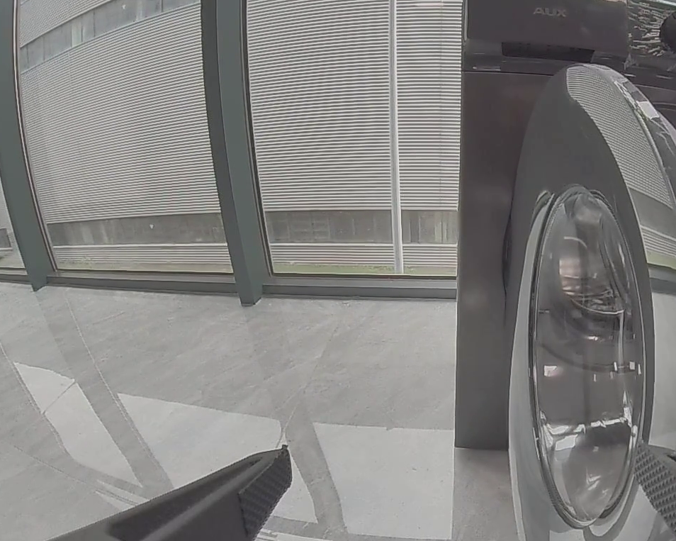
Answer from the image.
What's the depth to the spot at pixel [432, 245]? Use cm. Somewhere near 129.6 cm.
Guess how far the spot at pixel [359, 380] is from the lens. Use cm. Roughly 97.1 cm.
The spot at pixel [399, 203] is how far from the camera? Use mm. 1273 mm.
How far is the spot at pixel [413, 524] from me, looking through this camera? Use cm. About 57.7 cm.
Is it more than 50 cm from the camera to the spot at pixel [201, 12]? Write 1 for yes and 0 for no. 1
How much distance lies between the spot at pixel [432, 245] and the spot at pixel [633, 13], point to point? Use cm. Around 102.6 cm.
